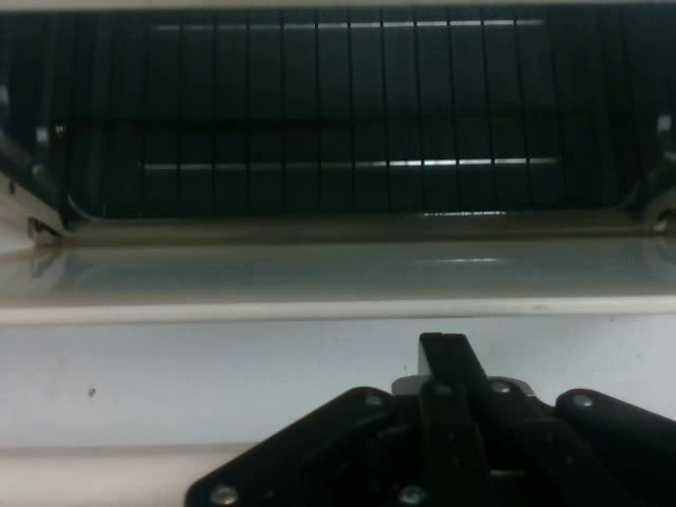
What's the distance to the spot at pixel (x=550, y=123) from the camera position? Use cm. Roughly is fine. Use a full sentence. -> The z-distance from the camera to the spot at pixel (x=550, y=123) is 45 cm.
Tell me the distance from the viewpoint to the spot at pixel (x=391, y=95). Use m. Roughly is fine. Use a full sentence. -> The range from the camera to the spot at pixel (x=391, y=95) is 0.46 m.
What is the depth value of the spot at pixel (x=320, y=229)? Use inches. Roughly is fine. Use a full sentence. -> The camera sees the spot at pixel (x=320, y=229) at a depth of 16 in.
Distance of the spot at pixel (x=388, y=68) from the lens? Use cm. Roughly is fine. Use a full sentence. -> The camera sees the spot at pixel (x=388, y=68) at a depth of 47 cm.
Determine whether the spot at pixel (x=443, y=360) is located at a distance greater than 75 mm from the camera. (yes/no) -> Yes
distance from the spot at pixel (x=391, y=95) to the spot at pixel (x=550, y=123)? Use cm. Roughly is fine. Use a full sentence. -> A string stretched from the spot at pixel (x=391, y=95) to the spot at pixel (x=550, y=123) would measure 11 cm.
